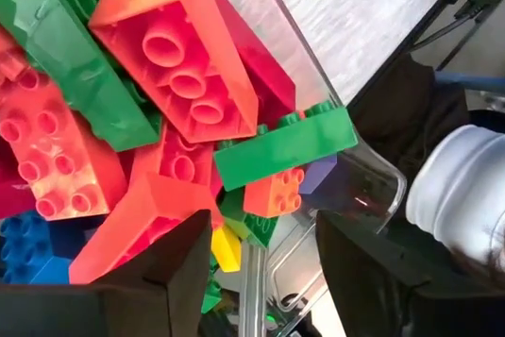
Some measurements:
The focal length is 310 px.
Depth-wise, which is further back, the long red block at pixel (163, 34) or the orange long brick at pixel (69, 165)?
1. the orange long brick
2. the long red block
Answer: 1
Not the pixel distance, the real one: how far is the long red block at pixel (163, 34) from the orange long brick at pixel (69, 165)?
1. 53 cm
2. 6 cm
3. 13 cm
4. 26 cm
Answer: 2
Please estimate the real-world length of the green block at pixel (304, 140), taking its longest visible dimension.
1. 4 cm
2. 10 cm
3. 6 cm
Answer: 3
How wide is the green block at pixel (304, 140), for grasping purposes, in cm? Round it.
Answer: 2 cm
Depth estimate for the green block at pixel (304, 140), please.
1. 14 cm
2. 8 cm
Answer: 1
